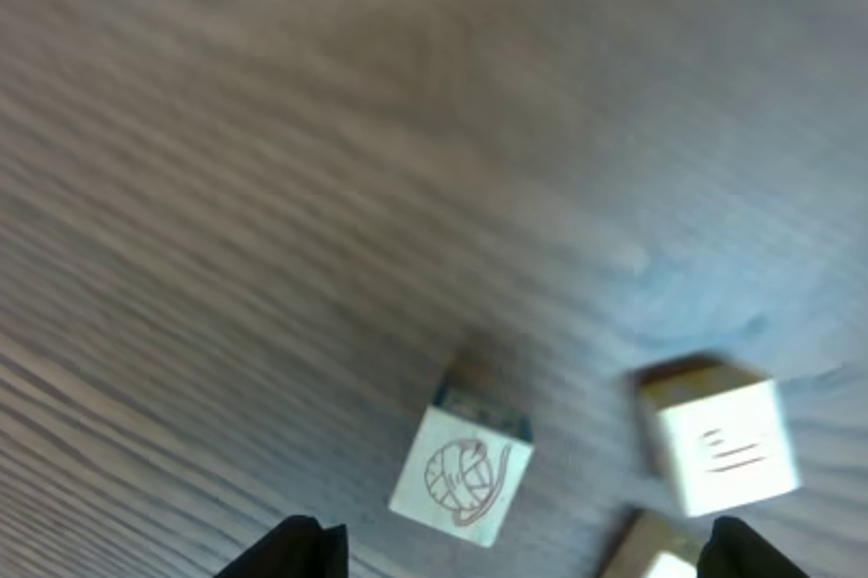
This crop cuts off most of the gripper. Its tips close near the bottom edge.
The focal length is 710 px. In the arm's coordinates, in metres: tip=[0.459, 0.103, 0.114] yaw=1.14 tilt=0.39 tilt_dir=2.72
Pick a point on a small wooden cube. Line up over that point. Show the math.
Small wooden cube: pixel (475, 440)
Spot straight below the gripper: (496, 410)
Error right in the image ≈ -0.005 m
Error up in the image ≈ -0.006 m
Image right, in the arm's axes = (cos(yaw), sin(yaw)) = (cos(1.14), sin(1.14)) = (0.418, 0.909)
Image up, in the arm's axes = (-sin(yaw), cos(yaw)) = (-0.909, 0.418)
Move = error right * image right + error up * image up = -0.005 * (0.418, 0.909) + (-0.006) * (-0.909, 0.418) = (0.003, -0.007) m
Target = tip + move = (0.459, 0.103) + (0.003, -0.007) = (0.462, 0.096) m
Distance to move = sqrt(0.003^2 + (-0.007)^2) = 0.008 m
Lined up before the move (within 0.02 m)? 0.008 < 0.02, so yes
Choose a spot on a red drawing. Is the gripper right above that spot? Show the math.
Red drawing: pixel (464, 481)
Spot straight below the gripper: (496, 410)
Error right in the image ≈ -0.008 m
Error up in the image ≈ -0.017 m
Image right, in the arm's axes = (cos(yaw), sin(yaw)) = (cos(1.14), sin(1.14)) = (0.418, 0.909)
Image up, in the arm's axes = (-sin(yaw), cos(yaw)) = (-0.909, 0.418)
Move = error right * image right + error up * image up = -0.008 * (0.418, 0.909) + (-0.017) * (-0.909, 0.418) = (0.012, -0.014) m
Target = tip + move = (0.459, 0.103) + (0.012, -0.014) = (0.471, 0.089) m
Distance to move = sqrt(0.012^2 + (-0.014)^2) = 0.018 m
Lined up (within 0.02 m)? 0.018 < 0.02, so yes
